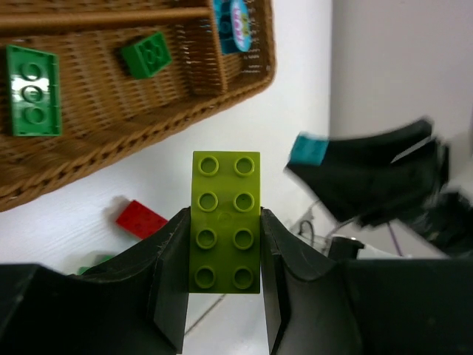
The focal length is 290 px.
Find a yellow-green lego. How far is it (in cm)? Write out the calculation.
Position in the image: (225, 222)
Endpoints: (224, 293), (225, 152)
Size in the image = √((225 - 224)² + (293 - 152)²) = 141 px
Actual size ≈ 6.3 cm
Distance from the camera = focal length × actual size / size in the image = 290 × 6.3 / 141 = 13.0 cm
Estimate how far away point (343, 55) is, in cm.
79.0
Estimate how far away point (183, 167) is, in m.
0.39
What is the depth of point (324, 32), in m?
0.70
